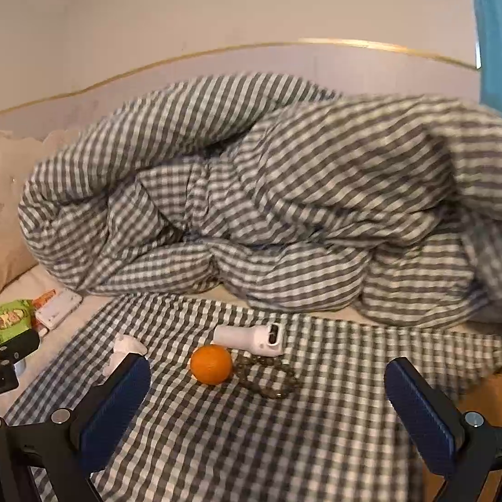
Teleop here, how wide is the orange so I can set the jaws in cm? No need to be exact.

6 centimetres

